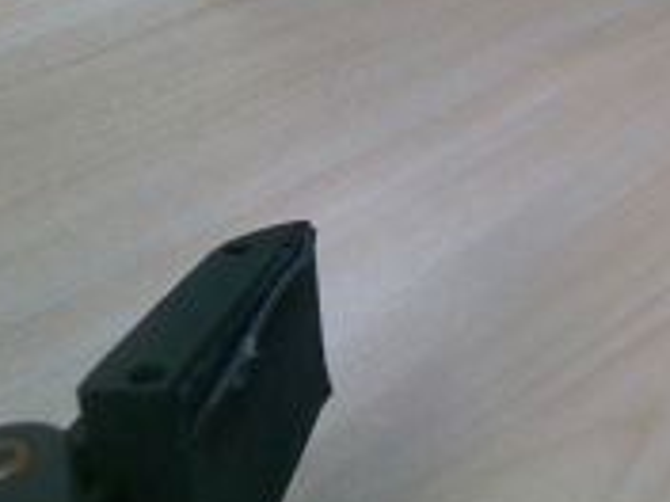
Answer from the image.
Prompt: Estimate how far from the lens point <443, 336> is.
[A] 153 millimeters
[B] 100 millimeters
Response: A

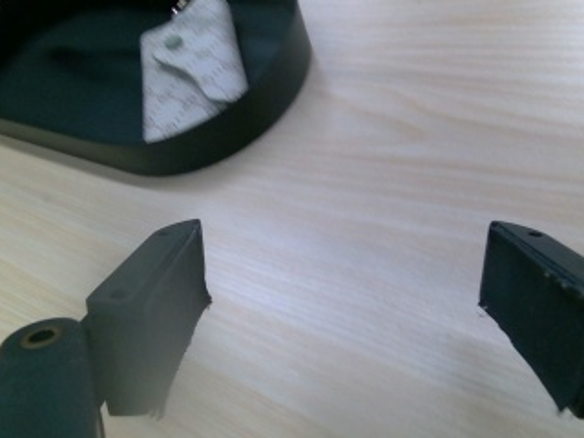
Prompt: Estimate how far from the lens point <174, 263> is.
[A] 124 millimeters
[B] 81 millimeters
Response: B

